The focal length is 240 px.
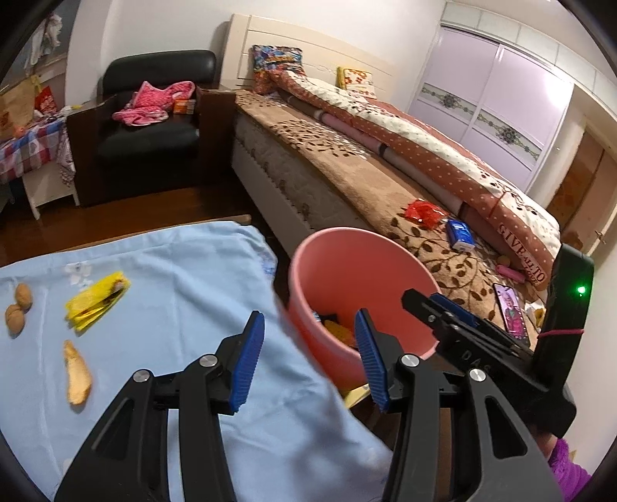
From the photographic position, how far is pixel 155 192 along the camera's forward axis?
105.6 cm

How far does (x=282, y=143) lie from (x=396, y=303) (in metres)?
0.63

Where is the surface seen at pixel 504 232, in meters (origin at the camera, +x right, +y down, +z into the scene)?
(0.465, -0.052, 0.421)

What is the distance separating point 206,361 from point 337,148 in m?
0.75

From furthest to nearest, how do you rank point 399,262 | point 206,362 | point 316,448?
point 399,262 → point 316,448 → point 206,362

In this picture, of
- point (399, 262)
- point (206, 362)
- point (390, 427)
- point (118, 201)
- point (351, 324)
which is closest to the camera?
point (206, 362)

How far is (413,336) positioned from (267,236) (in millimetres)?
831

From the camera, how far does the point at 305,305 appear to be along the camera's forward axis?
238mm

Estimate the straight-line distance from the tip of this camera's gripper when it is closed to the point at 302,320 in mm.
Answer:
117

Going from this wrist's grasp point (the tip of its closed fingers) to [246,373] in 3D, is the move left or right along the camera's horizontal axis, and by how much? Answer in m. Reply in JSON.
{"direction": "left", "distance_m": 0.024}

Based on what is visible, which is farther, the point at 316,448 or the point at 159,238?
the point at 159,238

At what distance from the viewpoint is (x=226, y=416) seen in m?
0.17

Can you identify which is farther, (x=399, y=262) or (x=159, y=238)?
(x=399, y=262)

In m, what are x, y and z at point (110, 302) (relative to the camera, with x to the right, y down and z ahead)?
(-0.230, 0.056, 0.199)

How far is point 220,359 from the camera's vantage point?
7.7cm

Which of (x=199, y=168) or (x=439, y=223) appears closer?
(x=439, y=223)

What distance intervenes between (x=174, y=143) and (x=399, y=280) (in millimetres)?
1145

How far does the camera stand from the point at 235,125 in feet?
3.54

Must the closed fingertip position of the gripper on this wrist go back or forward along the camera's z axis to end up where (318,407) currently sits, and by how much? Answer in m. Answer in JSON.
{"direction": "forward", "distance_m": 0.061}

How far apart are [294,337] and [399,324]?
21.6cm

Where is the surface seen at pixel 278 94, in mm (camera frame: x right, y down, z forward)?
(-183, -974, 1205)

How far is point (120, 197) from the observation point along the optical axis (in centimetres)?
94.7

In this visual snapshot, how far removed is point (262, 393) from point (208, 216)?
101.7cm

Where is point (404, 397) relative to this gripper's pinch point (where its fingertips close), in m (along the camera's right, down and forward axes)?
(0.031, 0.011, -0.069)

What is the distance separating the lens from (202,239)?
0.30 metres

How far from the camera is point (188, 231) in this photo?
30.0 cm

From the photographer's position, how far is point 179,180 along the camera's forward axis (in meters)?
1.10
